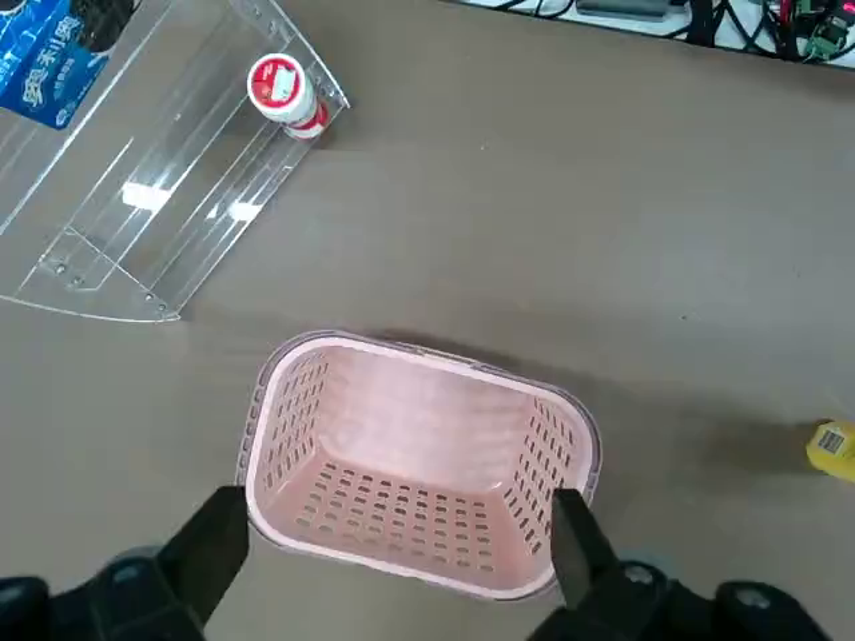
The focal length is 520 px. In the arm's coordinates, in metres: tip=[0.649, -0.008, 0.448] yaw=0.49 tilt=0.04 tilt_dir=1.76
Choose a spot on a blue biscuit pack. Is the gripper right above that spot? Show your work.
Blue biscuit pack: at (58, 43)
Spot straight below the gripper: (421, 360)
Gap right in the image ≈ -0.237 m
Gap up in the image ≈ 0.221 m
Image right, in the arm's axes = (cos(yaw), sin(yaw)) = (cos(0.49), sin(0.49)) = (0.882, 0.471)
Image up, in the arm's axes = (-sin(yaw), cos(yaw)) = (-0.471, 0.882)
Move = gap right × image right + gap up × image up = -0.237 × (0.882, 0.471) + 0.221 × (-0.471, 0.882) = (-0.313, 0.083) m
Goal = tip + move = (0.649, -0.008) + (-0.313, 0.083) = (0.336, 0.075) m
Distance to move = √((-0.313)² + 0.083²) = 0.324 m
Lined up (within 0.02 m)? 0.324 ≥ 0.02, so no
